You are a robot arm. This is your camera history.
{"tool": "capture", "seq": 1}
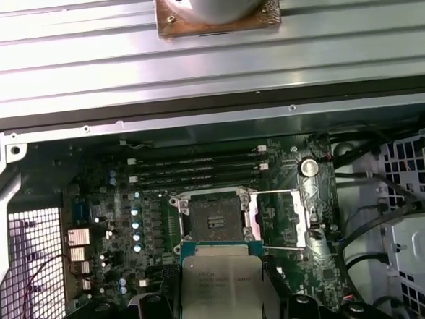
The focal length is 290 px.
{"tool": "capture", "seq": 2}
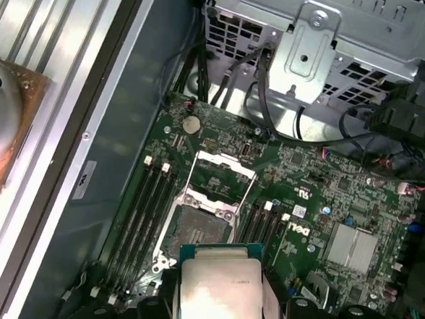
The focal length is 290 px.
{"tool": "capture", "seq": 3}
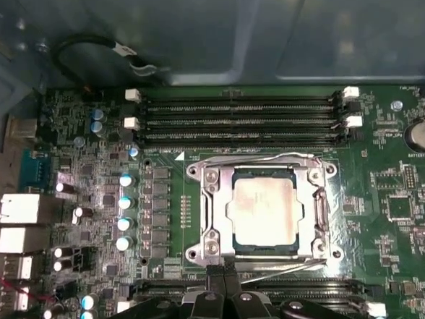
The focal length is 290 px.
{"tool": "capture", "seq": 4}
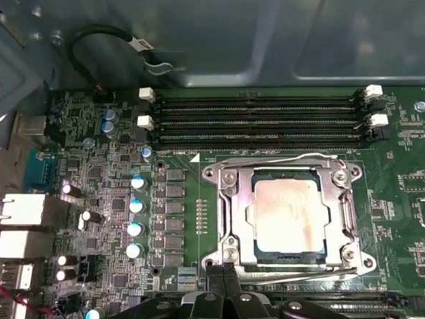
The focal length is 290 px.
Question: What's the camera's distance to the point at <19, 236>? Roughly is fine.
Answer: It's about 147 millimetres away.

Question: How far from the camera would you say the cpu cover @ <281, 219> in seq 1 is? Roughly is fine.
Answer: Somewhere near 332 millimetres.

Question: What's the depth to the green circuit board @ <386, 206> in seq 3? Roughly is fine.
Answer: Depth: 194 millimetres.

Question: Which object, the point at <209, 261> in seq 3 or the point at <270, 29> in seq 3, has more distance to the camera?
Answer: The point at <209, 261> in seq 3, I'd say.

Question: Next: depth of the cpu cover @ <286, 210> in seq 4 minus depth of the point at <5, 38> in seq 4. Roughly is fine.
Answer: It's 47 millimetres deeper.

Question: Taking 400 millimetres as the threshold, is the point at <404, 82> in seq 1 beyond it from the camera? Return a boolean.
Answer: false

